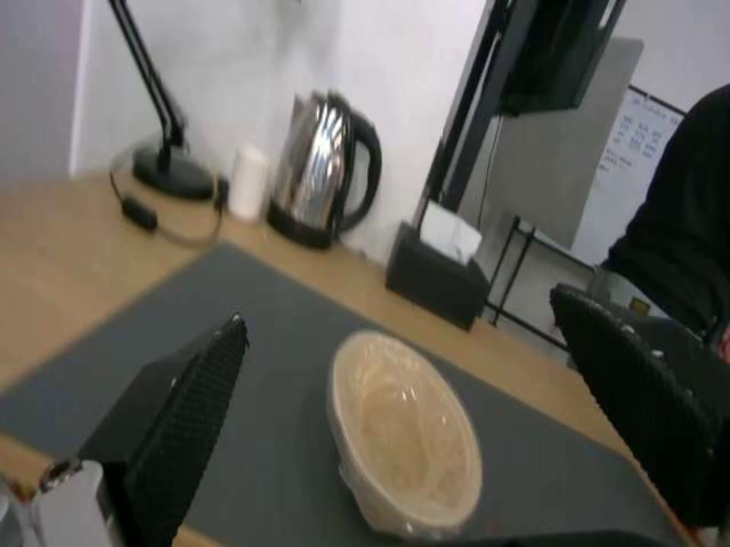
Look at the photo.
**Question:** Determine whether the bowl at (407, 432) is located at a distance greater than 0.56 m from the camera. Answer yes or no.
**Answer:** no

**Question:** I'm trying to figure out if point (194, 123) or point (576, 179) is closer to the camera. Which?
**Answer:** point (194, 123)

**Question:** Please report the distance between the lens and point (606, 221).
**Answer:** roughly 2.582 m

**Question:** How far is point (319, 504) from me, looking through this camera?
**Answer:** roughly 0.312 m

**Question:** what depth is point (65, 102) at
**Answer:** roughly 0.875 m

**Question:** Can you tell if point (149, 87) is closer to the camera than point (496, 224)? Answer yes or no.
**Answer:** yes

